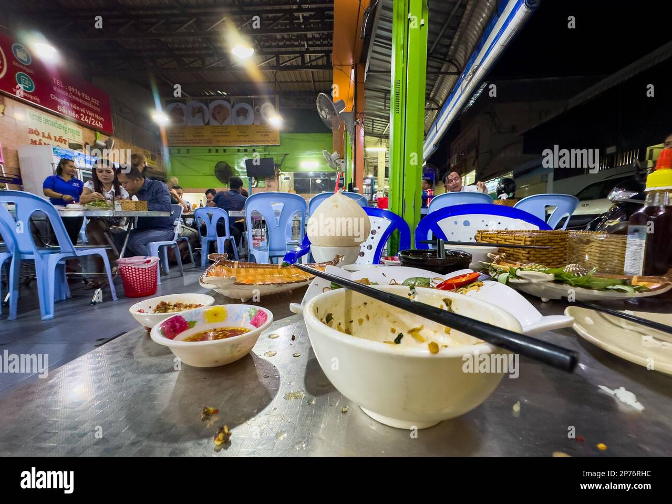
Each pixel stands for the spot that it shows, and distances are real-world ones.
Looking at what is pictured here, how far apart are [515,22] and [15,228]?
19.6 feet

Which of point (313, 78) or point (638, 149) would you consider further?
point (313, 78)

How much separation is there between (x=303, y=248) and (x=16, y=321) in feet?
10.9

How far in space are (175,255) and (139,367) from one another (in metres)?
5.91

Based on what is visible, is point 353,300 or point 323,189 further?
point 323,189

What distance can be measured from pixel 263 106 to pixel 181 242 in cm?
777

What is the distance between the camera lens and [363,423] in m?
0.39

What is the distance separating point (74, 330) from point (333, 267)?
3.00 m

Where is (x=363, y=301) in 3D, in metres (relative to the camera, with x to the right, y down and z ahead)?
(0.06, 0.10, 0.56)

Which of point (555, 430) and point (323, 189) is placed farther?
point (323, 189)

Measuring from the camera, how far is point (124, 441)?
36cm

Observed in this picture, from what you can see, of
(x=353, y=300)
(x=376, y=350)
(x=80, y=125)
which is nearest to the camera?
(x=376, y=350)

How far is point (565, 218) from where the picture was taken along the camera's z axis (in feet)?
10.7

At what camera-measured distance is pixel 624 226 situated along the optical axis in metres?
1.21

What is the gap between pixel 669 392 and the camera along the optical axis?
45 centimetres

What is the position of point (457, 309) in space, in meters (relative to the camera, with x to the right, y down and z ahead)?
(0.21, 0.10, 0.49)

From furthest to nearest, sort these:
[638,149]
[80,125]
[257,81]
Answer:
[257,81] > [80,125] > [638,149]

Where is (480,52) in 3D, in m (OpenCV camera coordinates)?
(2.40, -3.32, 4.66)

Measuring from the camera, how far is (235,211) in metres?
5.84

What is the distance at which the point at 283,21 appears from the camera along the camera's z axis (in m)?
8.32

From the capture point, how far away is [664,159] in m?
0.94

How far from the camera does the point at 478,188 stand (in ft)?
20.1

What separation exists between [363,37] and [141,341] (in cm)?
514
